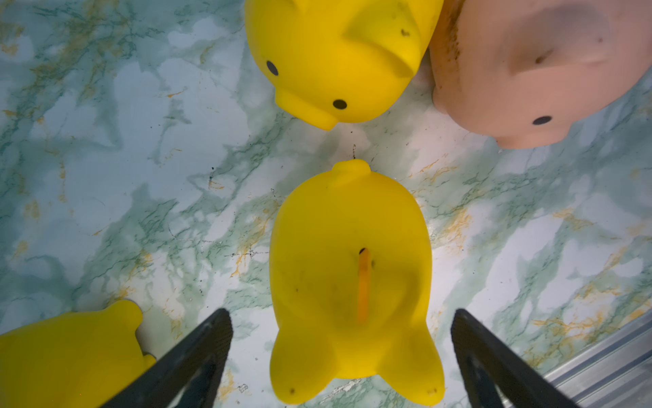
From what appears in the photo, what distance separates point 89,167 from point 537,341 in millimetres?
429

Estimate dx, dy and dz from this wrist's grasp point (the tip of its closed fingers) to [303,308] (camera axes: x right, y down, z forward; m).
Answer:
(-0.015, -0.002, 0.006)

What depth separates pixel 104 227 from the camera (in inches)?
7.43

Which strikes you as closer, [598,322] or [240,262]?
[240,262]

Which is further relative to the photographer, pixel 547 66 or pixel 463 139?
pixel 463 139

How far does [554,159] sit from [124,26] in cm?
36.3

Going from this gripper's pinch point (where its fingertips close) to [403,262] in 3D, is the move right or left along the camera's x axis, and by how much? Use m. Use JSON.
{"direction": "right", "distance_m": 0.031}

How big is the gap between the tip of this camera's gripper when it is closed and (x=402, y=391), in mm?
39

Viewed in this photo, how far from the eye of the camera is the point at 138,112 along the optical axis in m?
0.177

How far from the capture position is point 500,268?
0.214 m

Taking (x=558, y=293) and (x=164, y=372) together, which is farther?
(x=558, y=293)

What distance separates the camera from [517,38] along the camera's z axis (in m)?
0.103

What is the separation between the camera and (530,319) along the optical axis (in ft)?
0.734

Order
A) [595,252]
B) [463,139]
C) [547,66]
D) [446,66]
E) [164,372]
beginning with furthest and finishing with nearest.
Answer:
[595,252]
[463,139]
[446,66]
[547,66]
[164,372]

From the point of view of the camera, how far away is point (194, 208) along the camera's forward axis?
0.191 m

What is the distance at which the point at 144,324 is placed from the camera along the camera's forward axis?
20.3 centimetres

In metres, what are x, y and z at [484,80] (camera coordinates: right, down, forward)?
(0.078, -0.055, 0.121)

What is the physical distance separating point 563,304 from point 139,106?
413 millimetres

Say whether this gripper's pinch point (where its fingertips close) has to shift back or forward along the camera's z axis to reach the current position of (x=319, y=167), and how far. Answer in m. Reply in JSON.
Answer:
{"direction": "forward", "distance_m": 0.096}

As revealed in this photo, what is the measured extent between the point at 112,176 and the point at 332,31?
8.15 inches

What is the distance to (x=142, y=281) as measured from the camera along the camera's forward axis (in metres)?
0.197

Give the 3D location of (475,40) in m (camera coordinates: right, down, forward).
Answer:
(0.072, -0.073, 0.118)

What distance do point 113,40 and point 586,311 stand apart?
1.546 feet

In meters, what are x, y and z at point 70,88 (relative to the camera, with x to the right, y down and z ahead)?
(-0.202, -0.073, 0.172)

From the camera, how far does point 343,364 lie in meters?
0.098

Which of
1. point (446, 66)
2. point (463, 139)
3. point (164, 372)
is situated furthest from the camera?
point (463, 139)

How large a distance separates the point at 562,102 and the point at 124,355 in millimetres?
313
